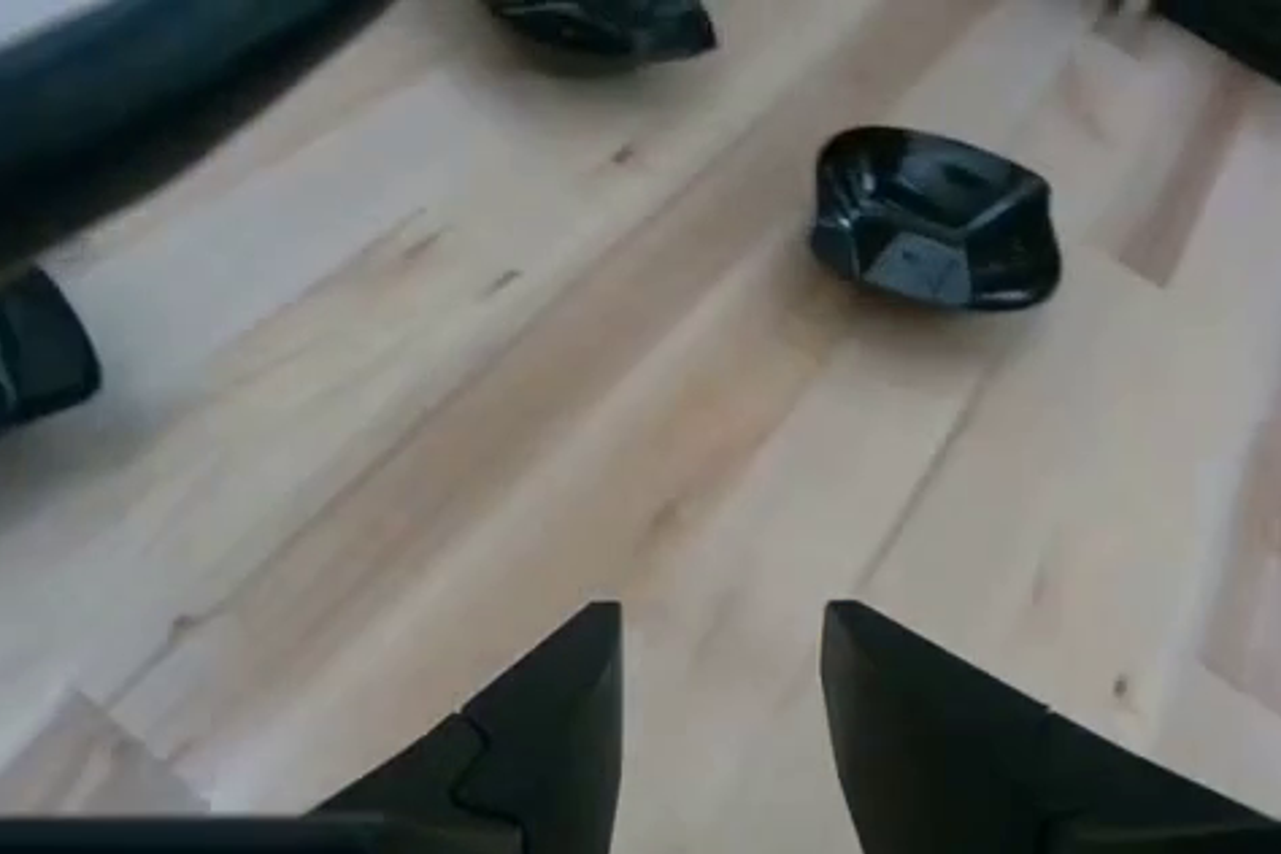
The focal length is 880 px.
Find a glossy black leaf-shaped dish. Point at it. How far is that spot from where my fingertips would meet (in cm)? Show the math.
Where the fingertips would meet: at (730, 649), depth: about 11.0 cm
Glossy black leaf-shaped dish: at (933, 231), depth: about 29.6 cm
Ahead = object depth - fingertip depth = 29.6 - 11.0 = 18.6 cm
Right of the fingertips: about 8.6 cm
Down from the fingertips: about -10.9 cm
Total distance = sqrt(ahead^2 + right^2 + down^2) = sqrt(18.6^2 + 8.6^2 + (-10.9)^2) = 23.2 cm
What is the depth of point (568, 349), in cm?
26.6
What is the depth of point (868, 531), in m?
0.26
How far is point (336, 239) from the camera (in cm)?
26.8
